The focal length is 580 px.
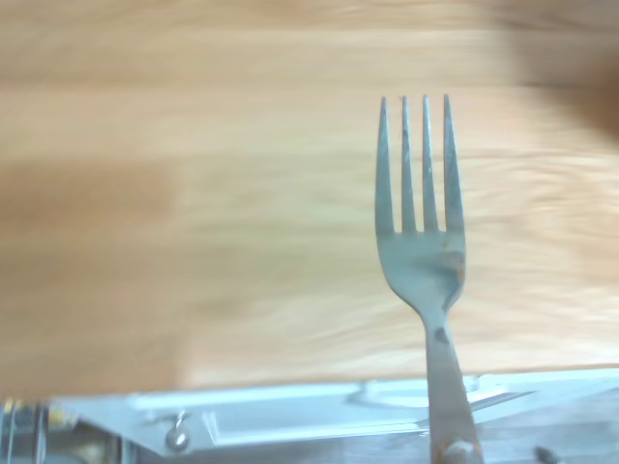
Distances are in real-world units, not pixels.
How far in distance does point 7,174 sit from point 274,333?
7.18 inches

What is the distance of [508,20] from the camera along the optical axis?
44.7 centimetres

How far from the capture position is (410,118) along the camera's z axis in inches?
15.79

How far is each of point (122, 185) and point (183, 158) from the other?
40mm

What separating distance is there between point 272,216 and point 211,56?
123 mm

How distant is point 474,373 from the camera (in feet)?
1.105

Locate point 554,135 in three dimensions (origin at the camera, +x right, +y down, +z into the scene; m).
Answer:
(0.167, -0.070, 0.413)

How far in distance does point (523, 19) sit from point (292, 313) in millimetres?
298

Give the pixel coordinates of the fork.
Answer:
(423,251)

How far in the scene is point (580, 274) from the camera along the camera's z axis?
374mm

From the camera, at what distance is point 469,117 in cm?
40.6

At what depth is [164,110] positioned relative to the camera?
37.0 cm

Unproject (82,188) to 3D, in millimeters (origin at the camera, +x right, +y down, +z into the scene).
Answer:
(-138, -28, 342)

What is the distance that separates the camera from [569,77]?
17.15 inches

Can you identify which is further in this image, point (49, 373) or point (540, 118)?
point (540, 118)

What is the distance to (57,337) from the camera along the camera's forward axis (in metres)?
0.310
